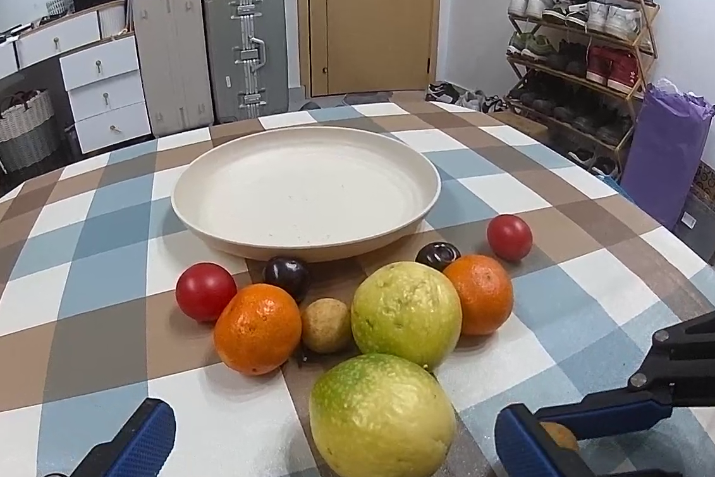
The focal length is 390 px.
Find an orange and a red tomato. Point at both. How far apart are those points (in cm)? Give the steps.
Orange: at (257, 329), depth ~ 15.5 cm
Red tomato: at (205, 286), depth ~ 18.5 cm
Gap across the image ~ 3.7 cm
Depth gap = 18.5 - 15.5 = 3.0 cm
Total distance = sqrt(gap across the image**2 + depth gap**2) = sqrt(3.7**2 + 3.0**2) = 4.8 cm
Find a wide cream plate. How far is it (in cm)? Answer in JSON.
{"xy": [317, 192], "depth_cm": 29.8}
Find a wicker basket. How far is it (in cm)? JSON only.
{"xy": [22, 132], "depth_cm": 116.1}
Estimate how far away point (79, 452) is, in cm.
13.9
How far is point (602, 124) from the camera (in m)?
1.158
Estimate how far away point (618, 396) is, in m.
0.118
